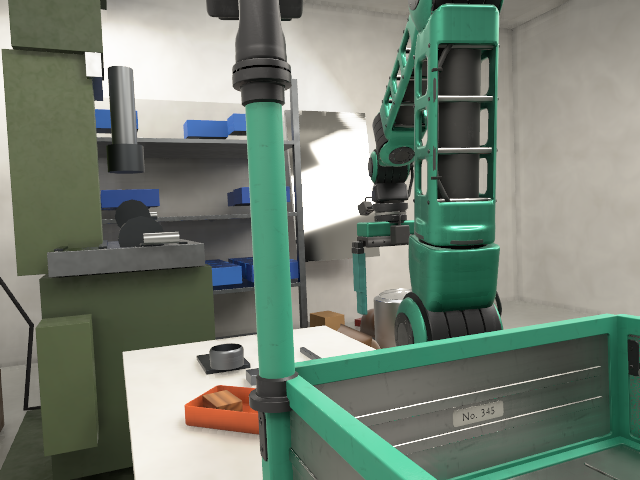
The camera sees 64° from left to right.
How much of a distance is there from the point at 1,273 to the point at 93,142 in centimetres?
274.8

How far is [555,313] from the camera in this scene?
5.427 meters

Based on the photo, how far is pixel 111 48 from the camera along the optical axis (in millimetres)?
4474

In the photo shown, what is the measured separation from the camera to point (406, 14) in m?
5.569

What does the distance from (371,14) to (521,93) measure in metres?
2.064

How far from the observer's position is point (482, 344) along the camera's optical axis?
561 mm

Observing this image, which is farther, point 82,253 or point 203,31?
point 203,31

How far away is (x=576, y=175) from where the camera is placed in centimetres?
542.2

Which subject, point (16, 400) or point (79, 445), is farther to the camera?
point (16, 400)

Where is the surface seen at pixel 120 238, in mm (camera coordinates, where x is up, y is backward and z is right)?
(6, -1991, -779)

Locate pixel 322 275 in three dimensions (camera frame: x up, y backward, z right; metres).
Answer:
(-0.369, -5.299, 0.026)

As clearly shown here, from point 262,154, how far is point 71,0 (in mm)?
2085

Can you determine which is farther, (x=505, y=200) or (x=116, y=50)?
(x=505, y=200)

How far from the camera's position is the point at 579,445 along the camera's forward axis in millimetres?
619

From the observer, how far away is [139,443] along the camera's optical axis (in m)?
1.020

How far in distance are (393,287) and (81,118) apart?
4078 millimetres

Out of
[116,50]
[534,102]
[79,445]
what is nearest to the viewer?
[79,445]

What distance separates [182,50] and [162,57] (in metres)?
0.198

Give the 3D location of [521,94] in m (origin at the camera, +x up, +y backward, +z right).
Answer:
(1.733, -6.069, 2.400)

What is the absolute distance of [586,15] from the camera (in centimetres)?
520.3

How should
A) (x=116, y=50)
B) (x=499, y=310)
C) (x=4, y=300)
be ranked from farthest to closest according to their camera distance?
(x=116, y=50)
(x=4, y=300)
(x=499, y=310)

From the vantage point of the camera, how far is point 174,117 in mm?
4442

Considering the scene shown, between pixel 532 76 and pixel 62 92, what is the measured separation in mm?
5342
